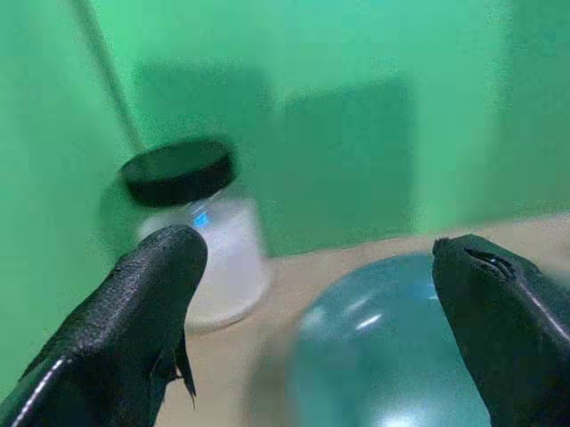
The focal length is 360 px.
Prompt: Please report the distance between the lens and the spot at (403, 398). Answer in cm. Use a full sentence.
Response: From where the picture was taken, the spot at (403, 398) is about 24.1 cm away.

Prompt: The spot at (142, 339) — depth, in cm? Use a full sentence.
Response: From the viewpoint of this photo, the spot at (142, 339) is 6.6 cm away.

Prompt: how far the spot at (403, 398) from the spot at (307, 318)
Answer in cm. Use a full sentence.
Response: Measured point to point, the spot at (403, 398) and the spot at (307, 318) are 8.9 cm apart.

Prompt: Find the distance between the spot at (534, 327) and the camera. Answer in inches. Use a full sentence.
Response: The distance from the camera to the spot at (534, 327) is 2.4 in.

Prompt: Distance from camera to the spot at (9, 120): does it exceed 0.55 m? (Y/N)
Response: N

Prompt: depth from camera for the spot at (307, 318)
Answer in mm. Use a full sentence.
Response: The distance from the camera to the spot at (307, 318) is 291 mm.

